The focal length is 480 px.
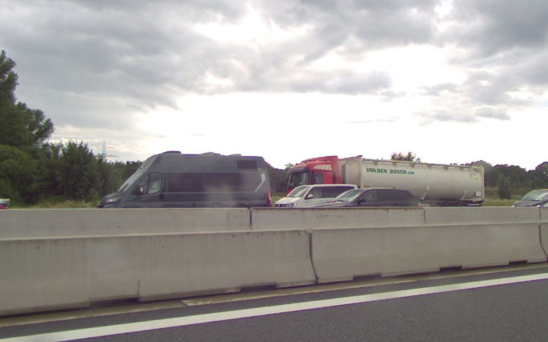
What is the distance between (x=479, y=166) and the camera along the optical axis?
3743cm

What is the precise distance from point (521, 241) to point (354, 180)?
22.2 metres

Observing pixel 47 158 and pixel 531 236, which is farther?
pixel 47 158

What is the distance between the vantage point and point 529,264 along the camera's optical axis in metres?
8.80

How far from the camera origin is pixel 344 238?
793cm

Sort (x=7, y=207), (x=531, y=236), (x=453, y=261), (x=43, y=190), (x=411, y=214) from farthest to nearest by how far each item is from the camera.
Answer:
1. (x=43, y=190)
2. (x=411, y=214)
3. (x=7, y=207)
4. (x=531, y=236)
5. (x=453, y=261)

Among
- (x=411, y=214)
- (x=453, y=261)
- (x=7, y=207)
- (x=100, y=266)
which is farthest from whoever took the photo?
(x=411, y=214)

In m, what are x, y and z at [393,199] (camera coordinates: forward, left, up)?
(14.55, -3.60, -0.84)

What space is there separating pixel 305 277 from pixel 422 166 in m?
28.8

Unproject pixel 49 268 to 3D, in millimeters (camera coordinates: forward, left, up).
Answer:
(5728, 2671, -1113)

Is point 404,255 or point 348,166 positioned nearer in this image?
point 404,255

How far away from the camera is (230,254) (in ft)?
22.7

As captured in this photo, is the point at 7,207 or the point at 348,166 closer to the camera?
the point at 7,207

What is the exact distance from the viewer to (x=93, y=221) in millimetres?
10130

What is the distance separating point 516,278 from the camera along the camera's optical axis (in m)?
7.92

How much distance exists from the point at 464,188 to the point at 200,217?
98.1ft

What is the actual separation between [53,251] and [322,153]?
25.4 m

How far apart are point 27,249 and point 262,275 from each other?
3.11 m

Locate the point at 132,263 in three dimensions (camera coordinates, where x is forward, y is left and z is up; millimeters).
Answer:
(6192, 1814, -1146)

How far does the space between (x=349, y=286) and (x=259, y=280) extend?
1349 mm

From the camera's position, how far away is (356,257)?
8.00 metres

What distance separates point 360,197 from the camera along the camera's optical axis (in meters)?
13.9

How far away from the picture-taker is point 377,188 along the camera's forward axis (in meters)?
32.3
